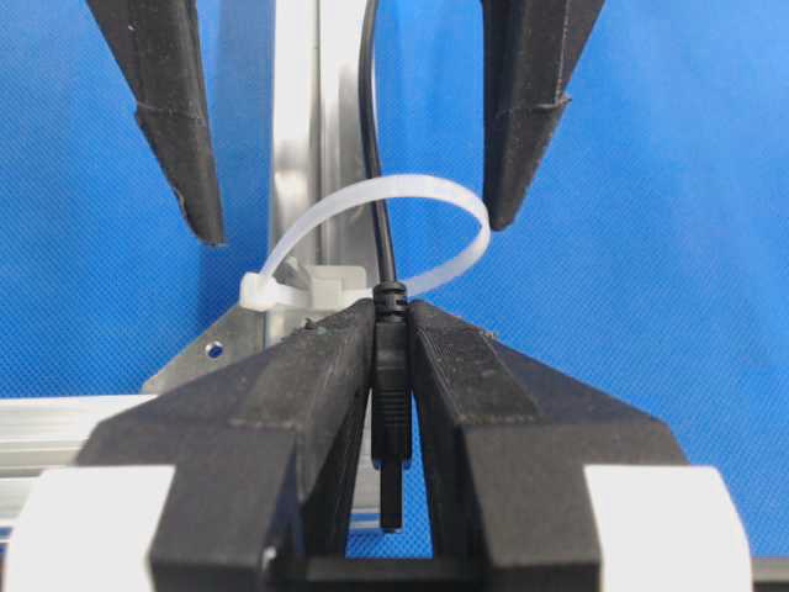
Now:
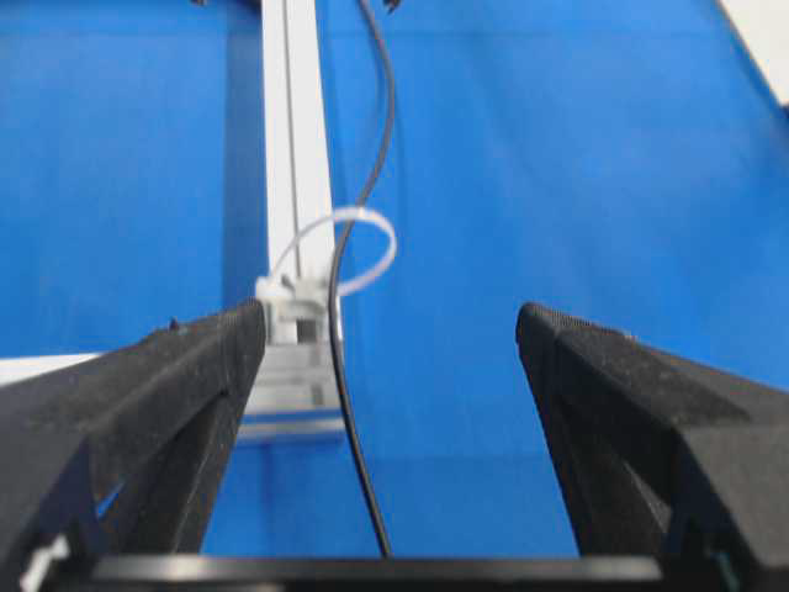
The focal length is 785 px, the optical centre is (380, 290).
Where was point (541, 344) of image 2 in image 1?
on the gripper
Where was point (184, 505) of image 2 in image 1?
on the gripper
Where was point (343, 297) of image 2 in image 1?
hidden
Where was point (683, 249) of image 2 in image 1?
out of view
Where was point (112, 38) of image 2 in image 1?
out of view
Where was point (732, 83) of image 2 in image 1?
out of view
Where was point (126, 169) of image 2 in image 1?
[67, 53]
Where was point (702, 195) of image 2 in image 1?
out of view
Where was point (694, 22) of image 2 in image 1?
out of view
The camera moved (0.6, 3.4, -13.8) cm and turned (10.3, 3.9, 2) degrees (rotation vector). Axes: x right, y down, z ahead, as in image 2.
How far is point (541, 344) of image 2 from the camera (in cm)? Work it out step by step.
Match in image 1: it moves with the camera, so can't triangulate
Estimated depth ≈ 13.8 cm
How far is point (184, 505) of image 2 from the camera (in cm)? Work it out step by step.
Match in image 1: it moves with the camera, so can't triangulate
Estimated depth ≈ 11.8 cm
